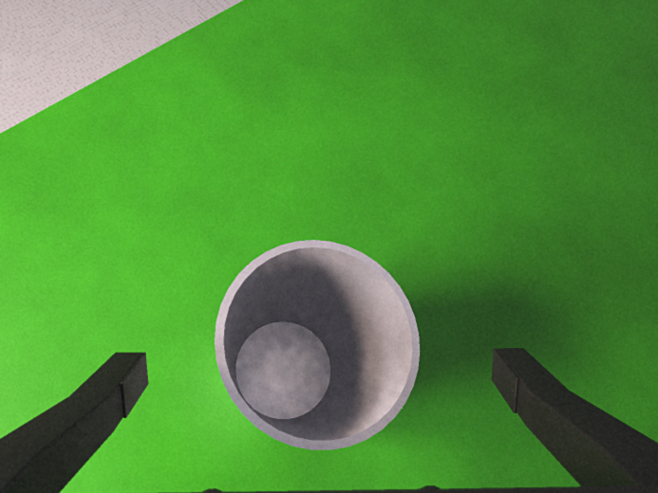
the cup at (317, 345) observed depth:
27.1 centimeters
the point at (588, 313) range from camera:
32.4 centimeters
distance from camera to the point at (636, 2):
44.6 centimeters
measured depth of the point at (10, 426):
22.9 centimeters
